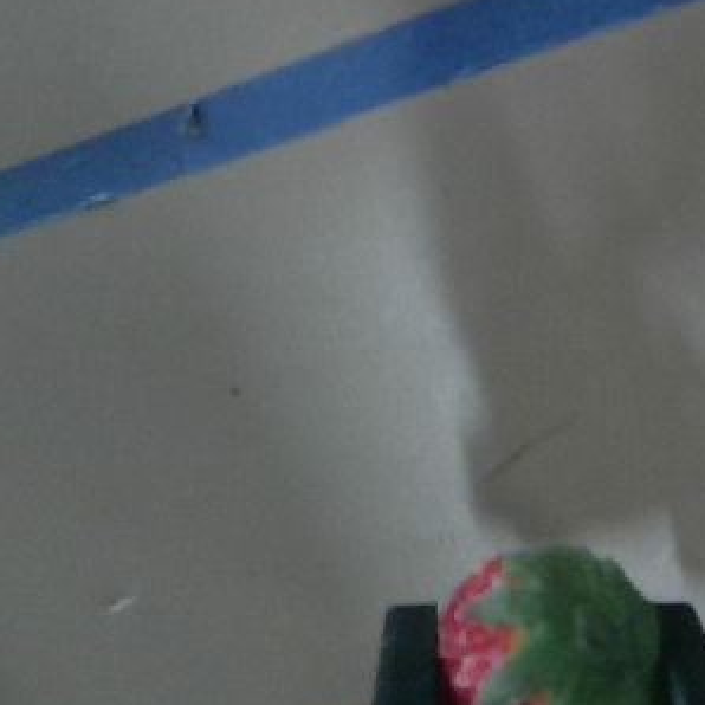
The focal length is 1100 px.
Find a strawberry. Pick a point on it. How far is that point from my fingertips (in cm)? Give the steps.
Where the fingertips would meet: at (540, 673), depth: about 16.0 cm
Strawberry: at (545, 630), depth: about 12.9 cm
Forward = object depth - fingertip depth = 12.9 - 16.0 = -3.1 cm
Right of the fingertips: about -0.2 cm
Down from the fingertips: about -1.6 cm
Distance = sqrt(forward^2 + right^2 + down^2) = sqrt((-3.1)^2 + (-0.2)^2 + (-1.6)^2) = 3.5 cm
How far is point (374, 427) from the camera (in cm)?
17.0
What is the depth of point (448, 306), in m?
0.160
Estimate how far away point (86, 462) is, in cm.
18.5
